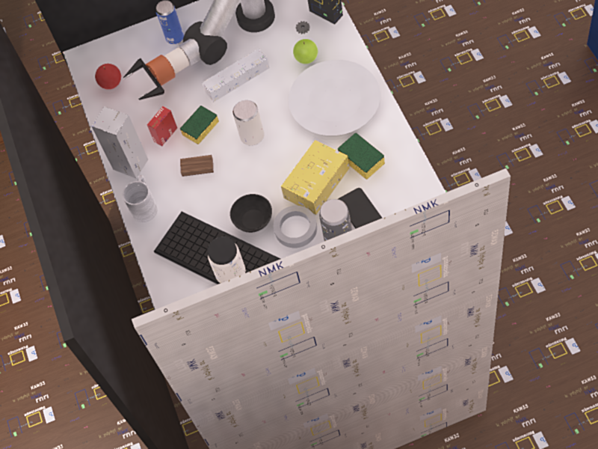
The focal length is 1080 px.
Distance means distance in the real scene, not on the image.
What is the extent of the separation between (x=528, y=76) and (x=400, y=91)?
47.2cm

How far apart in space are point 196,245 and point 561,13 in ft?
6.777

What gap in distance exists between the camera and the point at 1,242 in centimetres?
391.4

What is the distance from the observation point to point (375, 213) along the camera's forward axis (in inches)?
106.90

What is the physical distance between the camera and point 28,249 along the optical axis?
12.750ft

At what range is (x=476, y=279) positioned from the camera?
2537mm

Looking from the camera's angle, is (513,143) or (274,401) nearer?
(274,401)

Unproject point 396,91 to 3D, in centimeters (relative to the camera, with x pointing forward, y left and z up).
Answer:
(403.3, -36.3, 49.4)

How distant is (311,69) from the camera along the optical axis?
294.5 cm

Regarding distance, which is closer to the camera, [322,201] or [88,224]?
[322,201]

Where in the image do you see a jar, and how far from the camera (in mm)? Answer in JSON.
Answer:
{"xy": [334, 218], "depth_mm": 2567}

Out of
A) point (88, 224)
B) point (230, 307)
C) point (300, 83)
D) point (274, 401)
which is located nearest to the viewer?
point (230, 307)

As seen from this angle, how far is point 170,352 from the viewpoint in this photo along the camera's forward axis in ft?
7.402

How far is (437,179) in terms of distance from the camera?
2751 millimetres

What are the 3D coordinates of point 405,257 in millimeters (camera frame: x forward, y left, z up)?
(2299, -226, -69)

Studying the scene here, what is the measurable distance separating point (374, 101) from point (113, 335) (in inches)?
35.92

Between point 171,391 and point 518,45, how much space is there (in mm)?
1816

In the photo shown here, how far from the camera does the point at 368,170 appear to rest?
2.743 metres
